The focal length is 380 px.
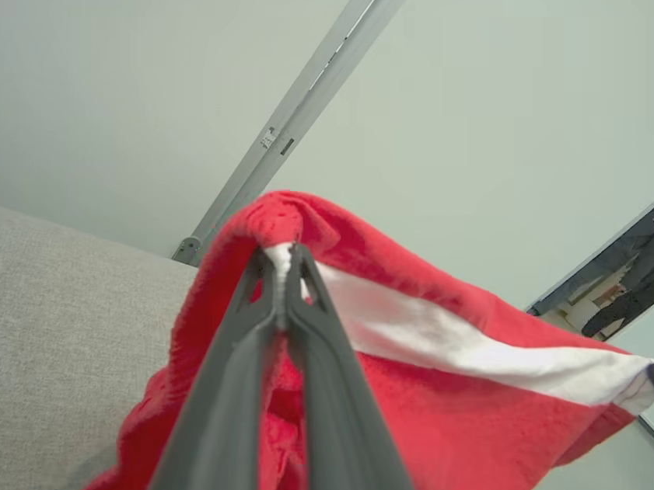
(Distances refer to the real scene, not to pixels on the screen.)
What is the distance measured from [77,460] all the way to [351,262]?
21.0 centimetres

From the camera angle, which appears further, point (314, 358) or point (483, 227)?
point (483, 227)

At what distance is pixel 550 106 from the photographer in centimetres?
86.2

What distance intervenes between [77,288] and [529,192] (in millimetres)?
1020

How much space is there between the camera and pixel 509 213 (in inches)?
40.69

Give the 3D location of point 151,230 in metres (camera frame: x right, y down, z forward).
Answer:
(-0.329, -0.028, 0.676)

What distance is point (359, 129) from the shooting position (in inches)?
28.37

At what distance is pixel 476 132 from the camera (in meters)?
0.83

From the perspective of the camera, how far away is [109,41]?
1.545 ft

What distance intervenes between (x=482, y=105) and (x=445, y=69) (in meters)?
0.13

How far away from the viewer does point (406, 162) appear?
808mm

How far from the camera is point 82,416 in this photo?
0.730 feet

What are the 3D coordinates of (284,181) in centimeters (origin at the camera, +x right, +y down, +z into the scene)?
(-8.2, -12.3, 72.3)

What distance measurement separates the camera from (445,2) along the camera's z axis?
63.6cm

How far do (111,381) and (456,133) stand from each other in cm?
76.7

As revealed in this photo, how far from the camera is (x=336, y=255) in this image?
0.12 m

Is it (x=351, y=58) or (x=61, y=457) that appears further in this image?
(x=351, y=58)

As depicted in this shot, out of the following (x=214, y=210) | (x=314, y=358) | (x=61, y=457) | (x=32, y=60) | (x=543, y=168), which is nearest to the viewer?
(x=314, y=358)

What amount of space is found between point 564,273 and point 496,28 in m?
0.89

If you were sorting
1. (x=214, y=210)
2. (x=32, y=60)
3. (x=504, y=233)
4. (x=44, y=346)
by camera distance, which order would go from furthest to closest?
(x=504, y=233), (x=214, y=210), (x=32, y=60), (x=44, y=346)

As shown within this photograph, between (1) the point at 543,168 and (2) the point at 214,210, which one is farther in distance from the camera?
(1) the point at 543,168

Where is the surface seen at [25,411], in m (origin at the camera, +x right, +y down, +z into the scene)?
(-0.179, 0.101, 0.201)

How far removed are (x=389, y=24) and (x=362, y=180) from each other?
286mm
